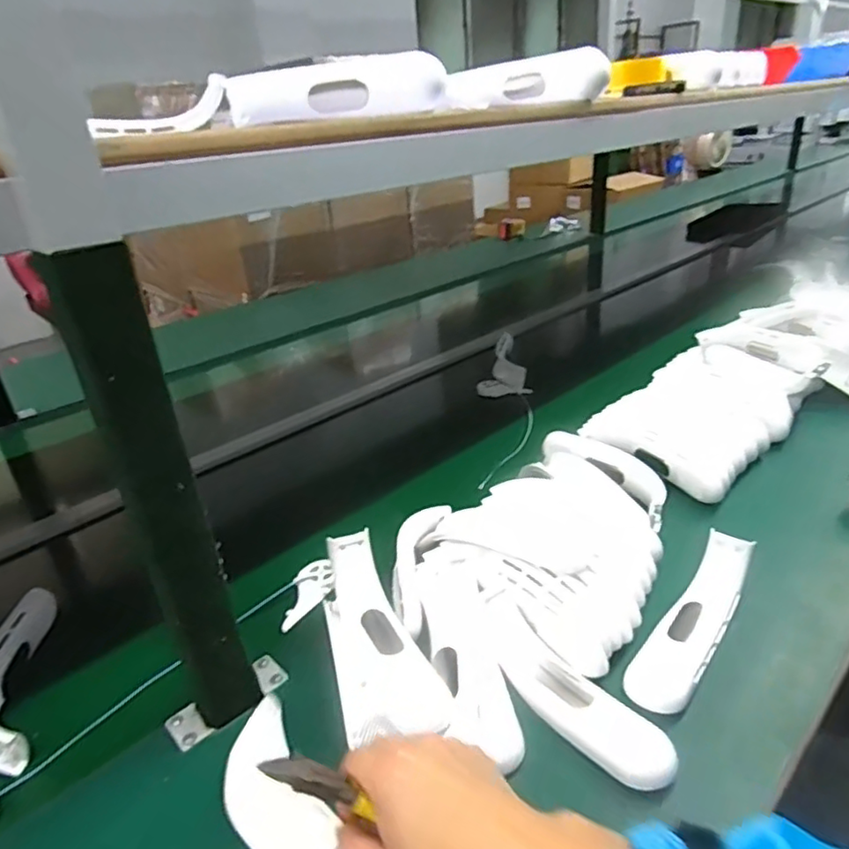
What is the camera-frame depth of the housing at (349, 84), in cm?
58.2
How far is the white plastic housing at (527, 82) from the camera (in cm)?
71.0
